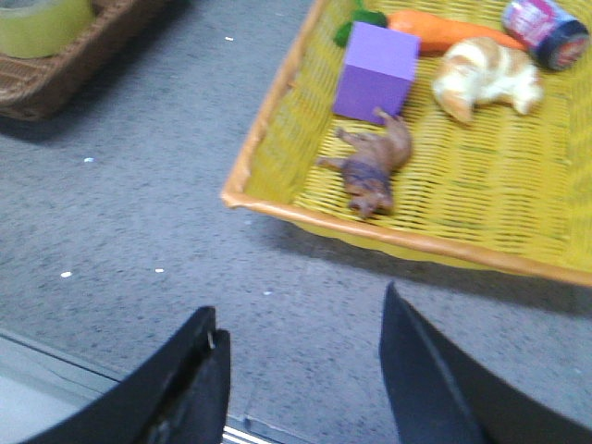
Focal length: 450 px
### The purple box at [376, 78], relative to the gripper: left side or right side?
The answer is right.

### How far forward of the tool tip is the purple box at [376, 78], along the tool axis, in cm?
About 30.5 cm along the axis.

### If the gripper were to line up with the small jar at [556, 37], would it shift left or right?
I'd say right.

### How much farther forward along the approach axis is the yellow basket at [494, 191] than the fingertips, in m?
That'd be 0.268 m.

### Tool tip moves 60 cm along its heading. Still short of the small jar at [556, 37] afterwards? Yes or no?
no

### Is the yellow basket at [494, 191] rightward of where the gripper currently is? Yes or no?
yes

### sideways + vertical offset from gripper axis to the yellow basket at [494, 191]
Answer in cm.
It's 16.3 cm to the right and 4.9 cm down in the gripper's frame.

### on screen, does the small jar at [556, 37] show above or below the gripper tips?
The small jar at [556, 37] appears above the gripper tips in the camera image.

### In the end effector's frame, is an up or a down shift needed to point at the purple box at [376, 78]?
In the end effector's frame, pointing straight at the purple box at [376, 78] requires the gripper to move up.

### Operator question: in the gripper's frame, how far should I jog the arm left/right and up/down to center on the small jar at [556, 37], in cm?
The in-plane displacement from the gripper axis to the small jar at [556, 37] amounts to 24.1 cm to the right and 7.2 cm up.

